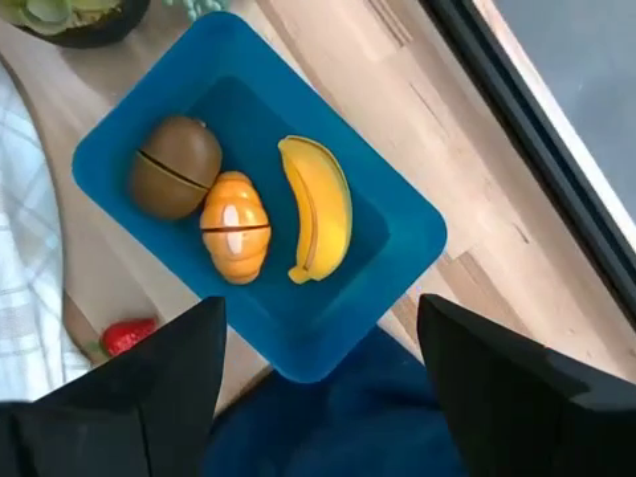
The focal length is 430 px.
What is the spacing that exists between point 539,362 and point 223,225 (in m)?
0.21

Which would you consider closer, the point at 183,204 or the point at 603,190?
the point at 183,204

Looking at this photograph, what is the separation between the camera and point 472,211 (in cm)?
31.9

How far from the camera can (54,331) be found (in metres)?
0.27

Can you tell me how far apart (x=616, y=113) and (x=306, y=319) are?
1.31 m

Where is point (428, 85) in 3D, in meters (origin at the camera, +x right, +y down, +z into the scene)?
(0.077, -0.108, 0.311)

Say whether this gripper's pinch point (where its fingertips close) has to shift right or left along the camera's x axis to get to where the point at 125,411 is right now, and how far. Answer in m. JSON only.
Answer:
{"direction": "left", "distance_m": 0.027}

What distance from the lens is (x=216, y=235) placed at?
10.38 inches

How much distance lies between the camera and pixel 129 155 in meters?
0.25

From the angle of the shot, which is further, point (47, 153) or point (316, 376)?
point (47, 153)

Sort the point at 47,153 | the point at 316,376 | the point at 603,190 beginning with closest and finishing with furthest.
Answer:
the point at 316,376, the point at 47,153, the point at 603,190

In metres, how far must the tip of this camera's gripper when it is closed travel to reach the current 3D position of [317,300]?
0.20

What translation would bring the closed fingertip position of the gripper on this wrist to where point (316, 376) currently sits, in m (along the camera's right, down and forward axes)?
(-0.004, 0.059, 0.133)

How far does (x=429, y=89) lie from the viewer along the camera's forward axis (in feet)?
1.02

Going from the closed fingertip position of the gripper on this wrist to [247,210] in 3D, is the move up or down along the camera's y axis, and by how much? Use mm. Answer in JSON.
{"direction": "up", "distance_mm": 37}

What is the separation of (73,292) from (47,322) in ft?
0.09

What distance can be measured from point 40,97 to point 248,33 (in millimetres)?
155

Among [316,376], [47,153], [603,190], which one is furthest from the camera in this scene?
[603,190]

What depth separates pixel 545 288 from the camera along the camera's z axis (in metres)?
0.33

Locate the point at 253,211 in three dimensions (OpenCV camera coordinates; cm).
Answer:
(-4.1, -1.7, 27.1)

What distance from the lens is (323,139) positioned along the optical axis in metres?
0.28

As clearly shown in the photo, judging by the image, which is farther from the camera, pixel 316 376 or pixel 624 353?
pixel 624 353

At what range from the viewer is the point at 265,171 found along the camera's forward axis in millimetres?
299

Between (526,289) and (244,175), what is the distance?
0.726 ft

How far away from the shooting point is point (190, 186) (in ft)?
0.82

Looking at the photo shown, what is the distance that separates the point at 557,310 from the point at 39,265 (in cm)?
36.4

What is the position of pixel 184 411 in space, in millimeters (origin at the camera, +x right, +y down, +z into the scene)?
(-23, 30, 74)
